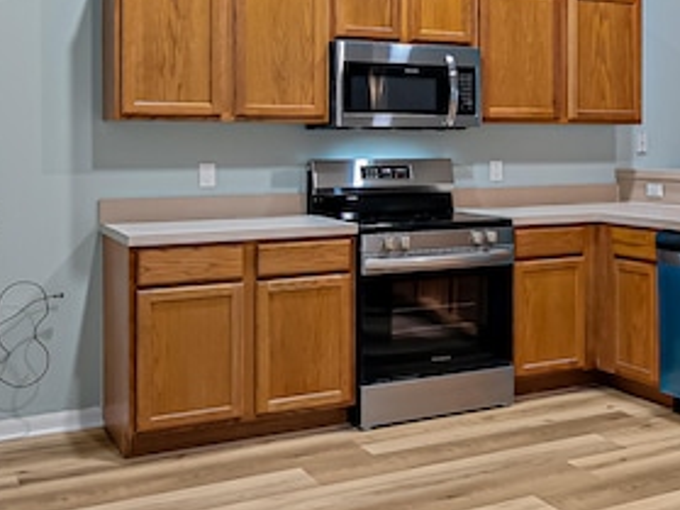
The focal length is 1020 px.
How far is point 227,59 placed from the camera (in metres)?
4.26

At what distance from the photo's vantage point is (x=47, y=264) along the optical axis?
447 centimetres

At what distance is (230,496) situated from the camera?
144 inches

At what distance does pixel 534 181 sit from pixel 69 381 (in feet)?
8.05

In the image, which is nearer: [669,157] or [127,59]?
[127,59]

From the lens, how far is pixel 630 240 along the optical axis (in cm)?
453

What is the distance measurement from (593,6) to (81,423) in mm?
3074

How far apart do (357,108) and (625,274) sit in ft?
4.74

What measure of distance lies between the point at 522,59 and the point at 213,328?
1993 millimetres

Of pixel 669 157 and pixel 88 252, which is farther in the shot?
pixel 669 157

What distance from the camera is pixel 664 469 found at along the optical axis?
368cm

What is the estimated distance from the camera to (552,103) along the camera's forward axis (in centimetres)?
494

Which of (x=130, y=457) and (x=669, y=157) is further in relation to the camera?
(x=669, y=157)

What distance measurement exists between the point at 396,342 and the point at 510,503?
1105 mm

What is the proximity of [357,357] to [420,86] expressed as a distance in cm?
125

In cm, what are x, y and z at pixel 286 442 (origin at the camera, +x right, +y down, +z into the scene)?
(-20, 74, 423)

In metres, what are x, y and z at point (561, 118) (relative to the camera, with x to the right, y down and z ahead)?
(1.10, -0.68, 4.95)

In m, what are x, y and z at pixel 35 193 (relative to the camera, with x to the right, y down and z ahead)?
(-1.24, -0.26, 4.40)

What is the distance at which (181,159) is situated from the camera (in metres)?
4.60

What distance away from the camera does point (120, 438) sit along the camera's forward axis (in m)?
4.21

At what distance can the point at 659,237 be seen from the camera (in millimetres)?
4330
